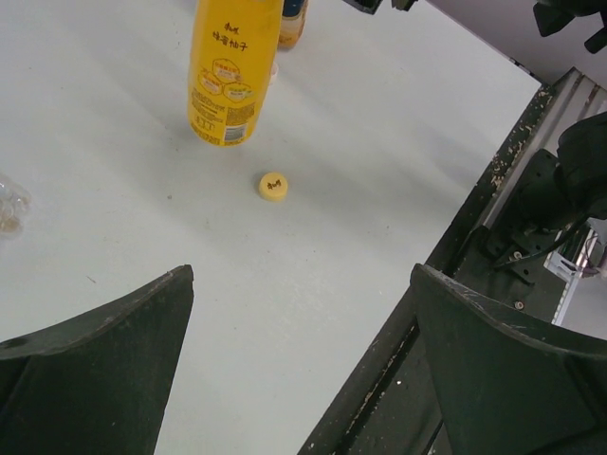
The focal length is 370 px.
Assuming the fingertips can cover 400 mm in a straight line, is the yellow bottle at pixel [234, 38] too far for them to reach? Reply YES or NO. -> NO
Considering only the image's vertical axis, to reach the yellow bottle, which way does the yellow cap at pixel [272, 185] need to move? -> up
moving the gripper 300 mm forward: do the fingertips end up short of the yellow cap at pixel [272, 185]? Reply YES or NO. -> NO
